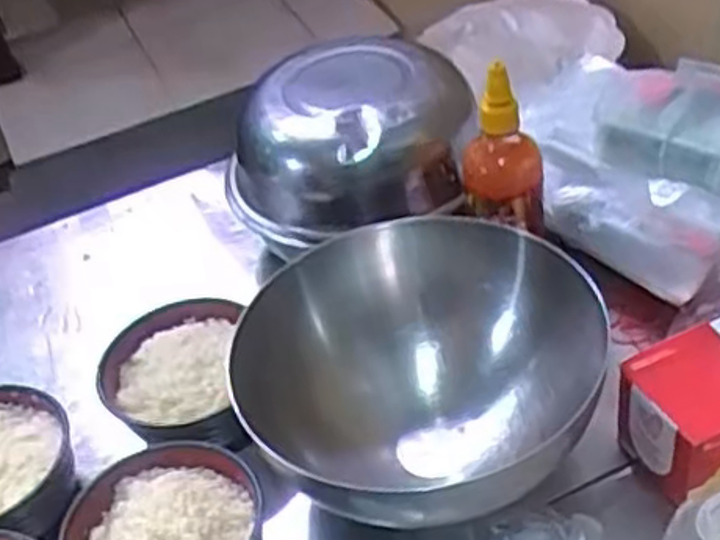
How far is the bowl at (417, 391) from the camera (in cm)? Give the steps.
Endpoints: (228, 367), (608, 367)
Real span ≈ 29.2 cm
Span in pixels = 608 - 228 = 380 px
Focal length ≈ 930 px
Distance from the camera = focal length × real span / span in pixels = 930 × 29.2 / 380 = 71.5 cm
